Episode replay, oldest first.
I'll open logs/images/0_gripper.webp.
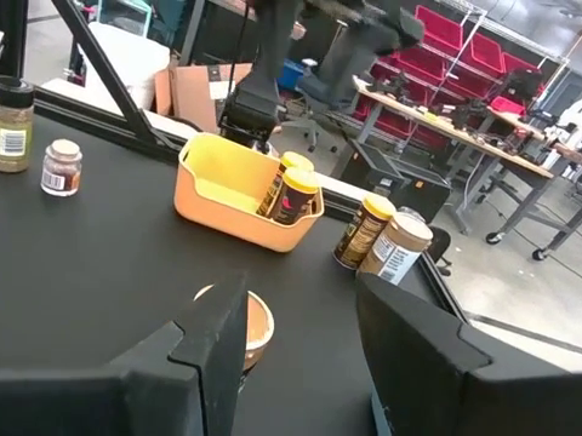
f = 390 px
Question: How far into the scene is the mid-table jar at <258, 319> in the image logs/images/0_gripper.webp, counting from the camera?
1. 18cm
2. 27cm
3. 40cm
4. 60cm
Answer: 2.

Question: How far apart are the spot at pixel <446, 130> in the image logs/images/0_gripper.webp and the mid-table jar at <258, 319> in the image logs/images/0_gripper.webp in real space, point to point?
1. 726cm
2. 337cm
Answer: 2.

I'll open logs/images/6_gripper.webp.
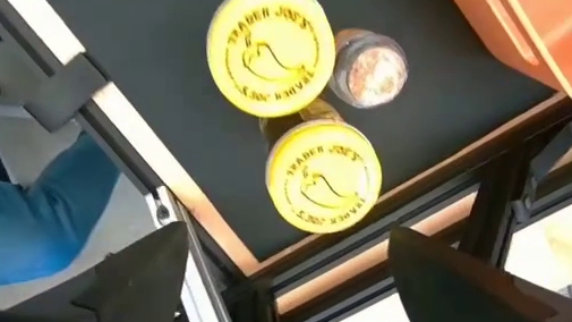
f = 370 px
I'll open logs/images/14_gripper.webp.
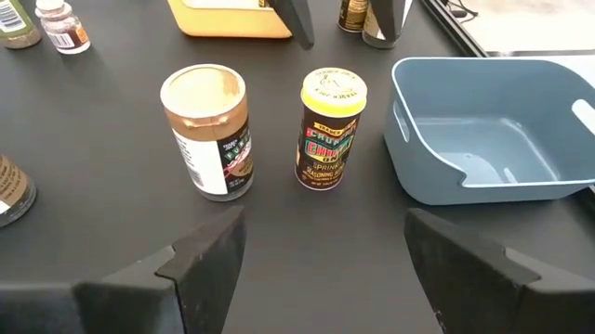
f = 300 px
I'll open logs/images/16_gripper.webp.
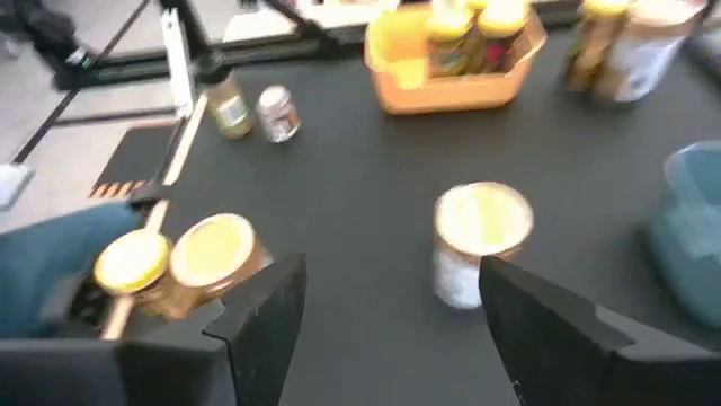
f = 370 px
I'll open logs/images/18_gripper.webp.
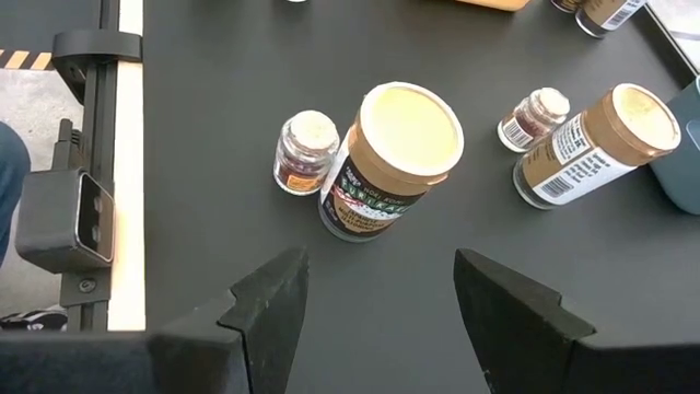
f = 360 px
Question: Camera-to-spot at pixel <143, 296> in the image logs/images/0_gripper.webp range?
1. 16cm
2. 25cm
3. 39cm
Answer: 3.

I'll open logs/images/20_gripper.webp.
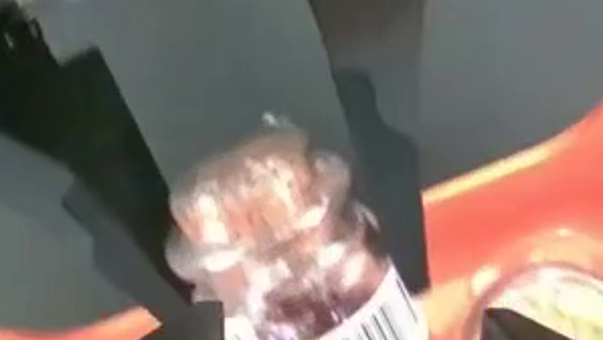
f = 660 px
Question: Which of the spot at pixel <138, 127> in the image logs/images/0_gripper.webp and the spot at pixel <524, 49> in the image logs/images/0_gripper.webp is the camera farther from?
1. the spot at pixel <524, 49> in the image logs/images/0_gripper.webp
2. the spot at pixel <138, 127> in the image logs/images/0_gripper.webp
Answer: 1.

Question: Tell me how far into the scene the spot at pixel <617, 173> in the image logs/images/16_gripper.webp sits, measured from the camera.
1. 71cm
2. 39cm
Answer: 2.

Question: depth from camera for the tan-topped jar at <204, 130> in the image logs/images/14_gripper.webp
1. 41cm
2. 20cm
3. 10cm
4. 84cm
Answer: 2.

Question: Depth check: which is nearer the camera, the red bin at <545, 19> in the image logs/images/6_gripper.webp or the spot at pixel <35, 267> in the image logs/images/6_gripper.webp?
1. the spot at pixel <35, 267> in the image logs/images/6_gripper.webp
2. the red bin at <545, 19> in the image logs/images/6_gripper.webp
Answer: 2.

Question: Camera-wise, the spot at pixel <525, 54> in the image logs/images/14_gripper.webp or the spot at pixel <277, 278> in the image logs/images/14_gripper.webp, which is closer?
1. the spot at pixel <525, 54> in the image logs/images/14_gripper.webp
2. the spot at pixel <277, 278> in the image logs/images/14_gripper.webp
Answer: 2.

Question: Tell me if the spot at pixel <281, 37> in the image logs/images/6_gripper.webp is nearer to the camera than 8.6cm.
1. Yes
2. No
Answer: 2.

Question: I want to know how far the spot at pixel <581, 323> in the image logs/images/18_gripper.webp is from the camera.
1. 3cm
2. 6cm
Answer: 2.

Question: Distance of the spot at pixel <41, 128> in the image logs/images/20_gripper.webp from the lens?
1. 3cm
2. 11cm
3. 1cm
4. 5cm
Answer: 2.

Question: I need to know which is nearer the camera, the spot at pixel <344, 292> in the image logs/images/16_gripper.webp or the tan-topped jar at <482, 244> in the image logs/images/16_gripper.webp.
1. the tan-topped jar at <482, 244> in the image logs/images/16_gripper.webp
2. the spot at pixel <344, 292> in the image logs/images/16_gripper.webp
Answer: 1.

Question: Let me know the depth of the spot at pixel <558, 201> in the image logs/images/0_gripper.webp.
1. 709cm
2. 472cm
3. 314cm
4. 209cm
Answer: 2.

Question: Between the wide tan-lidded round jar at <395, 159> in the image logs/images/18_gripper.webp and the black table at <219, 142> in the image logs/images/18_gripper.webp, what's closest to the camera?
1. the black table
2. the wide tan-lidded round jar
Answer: 2.

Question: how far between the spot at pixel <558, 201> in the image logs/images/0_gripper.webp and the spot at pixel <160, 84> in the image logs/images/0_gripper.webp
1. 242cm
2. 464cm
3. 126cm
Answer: 2.

